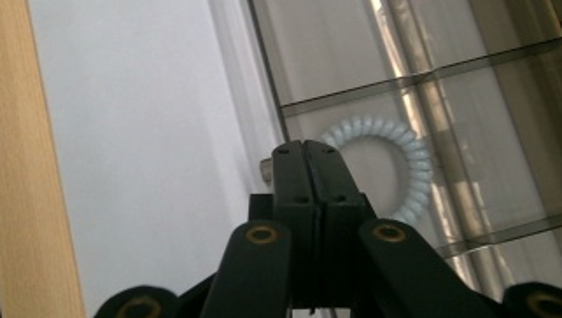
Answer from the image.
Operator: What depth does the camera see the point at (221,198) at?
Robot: 6.4 in
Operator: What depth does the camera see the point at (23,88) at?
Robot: 7.1 in
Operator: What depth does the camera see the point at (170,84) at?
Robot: 6.5 in
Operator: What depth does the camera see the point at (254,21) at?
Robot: 6.8 in
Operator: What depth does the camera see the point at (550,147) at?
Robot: 6.9 in
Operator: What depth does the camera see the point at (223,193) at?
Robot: 6.4 in
